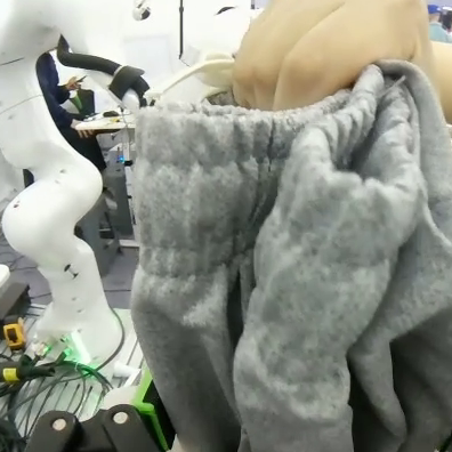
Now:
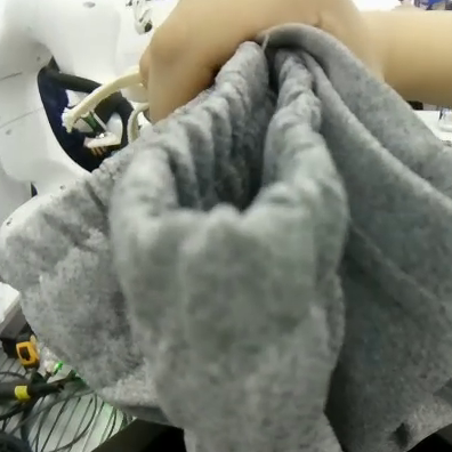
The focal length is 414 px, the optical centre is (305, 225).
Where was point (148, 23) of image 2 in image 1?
[147, 10]
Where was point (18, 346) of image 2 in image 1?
[6, 327]
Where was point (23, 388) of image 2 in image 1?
[12, 370]
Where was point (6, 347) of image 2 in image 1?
out of view
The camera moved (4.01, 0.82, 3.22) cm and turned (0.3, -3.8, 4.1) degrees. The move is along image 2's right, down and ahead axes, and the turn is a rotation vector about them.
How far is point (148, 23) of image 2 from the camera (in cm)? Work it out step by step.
Same point in image 1: (147, 10)
Lens distortion: too large to triangulate
Depth ≈ 212.3 cm
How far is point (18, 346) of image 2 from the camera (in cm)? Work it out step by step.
Same point in image 1: (6, 327)
Lens distortion: too large to triangulate
Depth ≈ 72.1 cm
